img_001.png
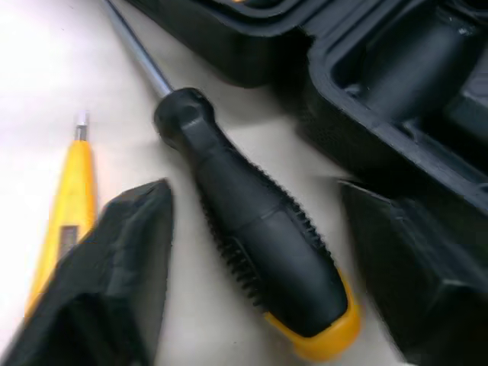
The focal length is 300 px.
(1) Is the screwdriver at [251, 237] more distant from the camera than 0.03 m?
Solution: yes
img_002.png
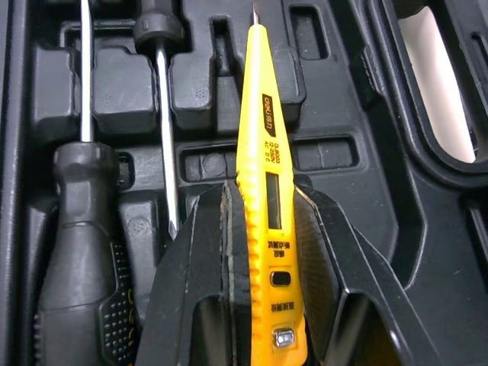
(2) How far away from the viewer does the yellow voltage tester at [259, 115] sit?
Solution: Depth: 0.097 m.
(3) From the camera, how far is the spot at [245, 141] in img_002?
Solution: 0.095 m.
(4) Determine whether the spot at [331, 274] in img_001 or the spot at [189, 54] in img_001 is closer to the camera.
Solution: The spot at [331, 274] in img_001, it seems.
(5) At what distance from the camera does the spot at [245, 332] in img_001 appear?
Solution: That's 0.085 m.
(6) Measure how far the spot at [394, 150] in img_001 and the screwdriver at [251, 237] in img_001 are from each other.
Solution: Estimated: 0.046 m.
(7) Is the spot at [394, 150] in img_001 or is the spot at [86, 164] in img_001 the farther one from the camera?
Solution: The spot at [86, 164] in img_001 is further away.
